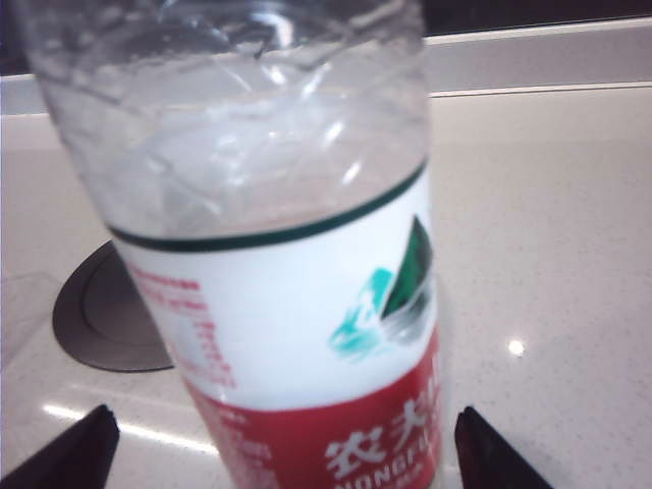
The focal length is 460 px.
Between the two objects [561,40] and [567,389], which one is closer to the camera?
[567,389]

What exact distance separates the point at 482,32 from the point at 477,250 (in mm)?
290

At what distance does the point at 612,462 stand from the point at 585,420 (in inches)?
0.67

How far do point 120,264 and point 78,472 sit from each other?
0.795 feet

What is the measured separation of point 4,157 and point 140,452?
1.648 ft

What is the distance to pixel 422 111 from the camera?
46.9cm

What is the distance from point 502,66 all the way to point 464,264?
287mm

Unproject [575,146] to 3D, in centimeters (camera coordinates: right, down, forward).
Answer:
(18.7, -7.5, 35.9)

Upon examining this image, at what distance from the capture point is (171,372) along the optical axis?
8.77 inches

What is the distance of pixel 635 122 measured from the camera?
37.7 cm

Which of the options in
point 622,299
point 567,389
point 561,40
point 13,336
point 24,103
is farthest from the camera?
point 24,103

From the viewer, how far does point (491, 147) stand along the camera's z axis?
380 millimetres

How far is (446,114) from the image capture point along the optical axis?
451 mm

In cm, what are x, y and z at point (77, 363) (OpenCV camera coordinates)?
(-12.9, 6.1, 23.7)

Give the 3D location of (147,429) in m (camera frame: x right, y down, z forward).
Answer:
(-0.078, 0.079, 0.197)

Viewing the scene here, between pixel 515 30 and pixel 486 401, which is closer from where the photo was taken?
pixel 486 401

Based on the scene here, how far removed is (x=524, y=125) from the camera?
403 mm

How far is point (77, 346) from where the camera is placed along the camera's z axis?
246 mm

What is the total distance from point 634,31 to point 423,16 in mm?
191

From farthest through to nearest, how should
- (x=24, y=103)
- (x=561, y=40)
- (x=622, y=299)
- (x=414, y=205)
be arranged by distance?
(x=24, y=103) → (x=561, y=40) → (x=414, y=205) → (x=622, y=299)

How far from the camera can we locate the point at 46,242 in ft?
1.149

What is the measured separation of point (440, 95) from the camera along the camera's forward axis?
0.487 metres
